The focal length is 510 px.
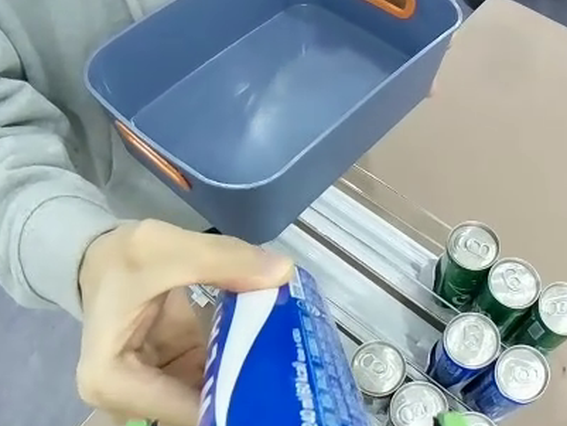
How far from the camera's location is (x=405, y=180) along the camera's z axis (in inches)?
26.44

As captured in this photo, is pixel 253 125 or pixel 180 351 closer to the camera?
pixel 180 351

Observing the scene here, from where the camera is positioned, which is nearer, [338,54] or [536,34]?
[338,54]

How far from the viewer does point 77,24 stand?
0.409 m

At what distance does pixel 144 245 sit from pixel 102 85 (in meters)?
0.238

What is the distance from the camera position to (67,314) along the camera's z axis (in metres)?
1.647

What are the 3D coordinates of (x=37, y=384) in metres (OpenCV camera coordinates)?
(-0.843, 0.561, 1.523)

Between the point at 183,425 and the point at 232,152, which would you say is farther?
the point at 232,152

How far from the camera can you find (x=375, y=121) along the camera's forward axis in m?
0.382

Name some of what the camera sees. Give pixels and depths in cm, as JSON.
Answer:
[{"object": "blue-and-white beverage can", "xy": [284, 412], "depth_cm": 10.9}]

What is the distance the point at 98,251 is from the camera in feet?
0.773

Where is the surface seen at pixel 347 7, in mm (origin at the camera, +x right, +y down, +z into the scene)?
(63, -210, 488)

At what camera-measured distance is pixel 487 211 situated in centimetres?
63.2

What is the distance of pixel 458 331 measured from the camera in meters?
0.424

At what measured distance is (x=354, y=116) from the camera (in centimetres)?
34.7

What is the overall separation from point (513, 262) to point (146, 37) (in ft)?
1.272

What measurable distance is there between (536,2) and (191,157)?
2.423 meters

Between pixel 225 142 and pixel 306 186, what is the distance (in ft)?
0.347
